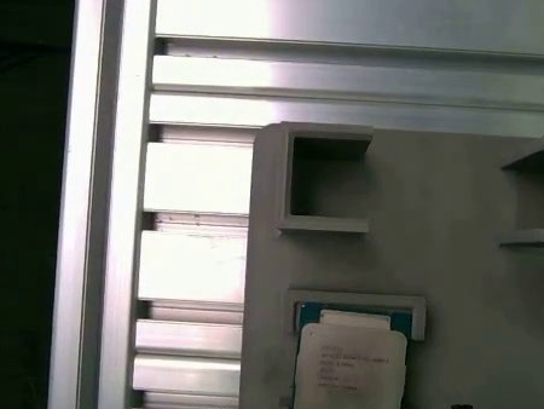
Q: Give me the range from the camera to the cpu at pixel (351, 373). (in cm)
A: approximately 18.5 centimeters
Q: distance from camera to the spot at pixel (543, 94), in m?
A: approximately 0.211 meters
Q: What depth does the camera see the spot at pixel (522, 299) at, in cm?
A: approximately 19.6 centimeters
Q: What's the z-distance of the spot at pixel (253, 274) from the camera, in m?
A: approximately 0.206 meters
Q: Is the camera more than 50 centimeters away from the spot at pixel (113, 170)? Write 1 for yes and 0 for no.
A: 0
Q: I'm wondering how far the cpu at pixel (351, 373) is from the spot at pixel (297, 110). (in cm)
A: approximately 11.6 centimeters
